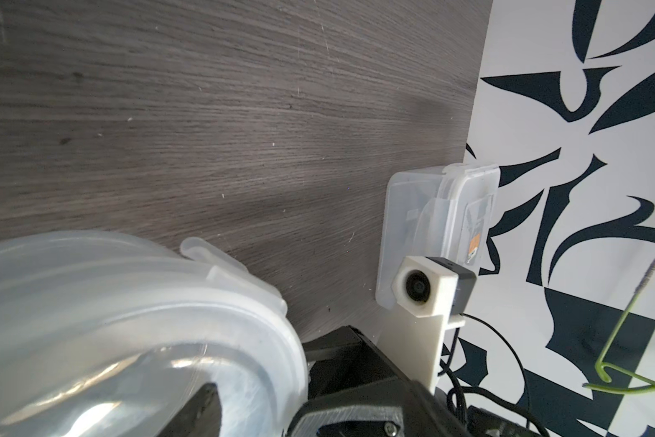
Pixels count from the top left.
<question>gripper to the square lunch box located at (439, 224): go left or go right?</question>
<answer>right</answer>
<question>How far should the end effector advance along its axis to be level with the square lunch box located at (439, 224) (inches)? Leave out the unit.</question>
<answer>7.1</answer>
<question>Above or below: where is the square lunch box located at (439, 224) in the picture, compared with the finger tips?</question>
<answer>above</answer>
